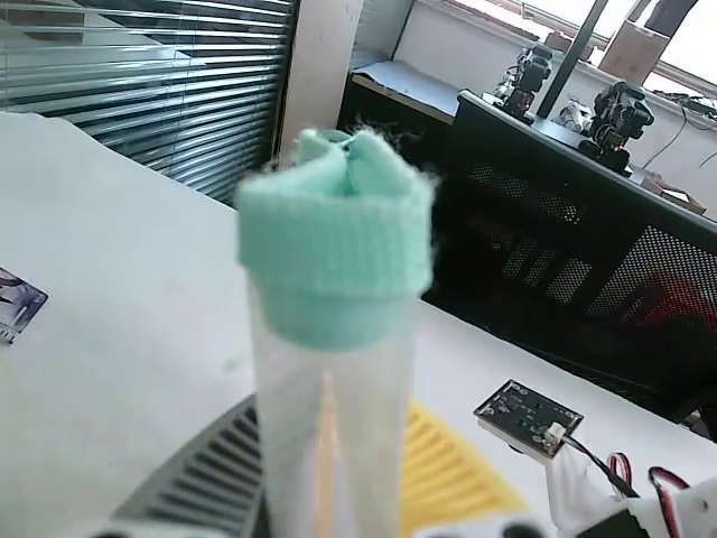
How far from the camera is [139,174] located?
0.546 metres

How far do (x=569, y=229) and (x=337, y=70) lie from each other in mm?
887

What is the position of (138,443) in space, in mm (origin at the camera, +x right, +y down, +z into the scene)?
(-126, 98, 291)

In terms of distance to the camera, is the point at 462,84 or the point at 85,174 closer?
the point at 85,174

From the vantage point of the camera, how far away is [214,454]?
0.097 meters

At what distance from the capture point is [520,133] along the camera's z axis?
502mm

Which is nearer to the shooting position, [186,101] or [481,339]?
[481,339]

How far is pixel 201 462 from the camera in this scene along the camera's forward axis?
0.095 metres

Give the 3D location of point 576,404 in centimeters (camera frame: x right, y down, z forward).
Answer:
(19.8, 12.0, 46.1)

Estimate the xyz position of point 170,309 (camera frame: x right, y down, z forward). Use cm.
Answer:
(-14.4, 2.9, 38.9)

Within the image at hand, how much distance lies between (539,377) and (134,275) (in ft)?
1.212

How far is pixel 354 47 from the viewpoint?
4.715 feet

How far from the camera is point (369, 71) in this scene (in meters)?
1.570

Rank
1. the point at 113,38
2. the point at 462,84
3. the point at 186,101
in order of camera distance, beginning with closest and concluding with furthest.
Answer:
the point at 113,38 → the point at 186,101 → the point at 462,84

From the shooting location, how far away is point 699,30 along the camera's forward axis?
1.858m

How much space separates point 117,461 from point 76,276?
0.552 ft

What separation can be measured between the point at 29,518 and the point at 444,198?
20.09 inches

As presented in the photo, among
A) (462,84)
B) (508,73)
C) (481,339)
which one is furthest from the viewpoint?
(462,84)

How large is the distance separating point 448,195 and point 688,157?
5.737 ft

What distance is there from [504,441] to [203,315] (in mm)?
253

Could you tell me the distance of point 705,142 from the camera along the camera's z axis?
1.883 metres

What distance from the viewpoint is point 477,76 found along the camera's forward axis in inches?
73.97
